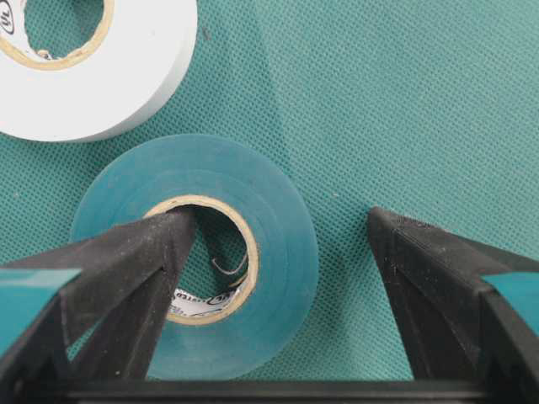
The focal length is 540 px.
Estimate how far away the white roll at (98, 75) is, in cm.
14.3
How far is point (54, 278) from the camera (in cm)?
8.6
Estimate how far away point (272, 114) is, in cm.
15.8
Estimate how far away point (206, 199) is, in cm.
14.4
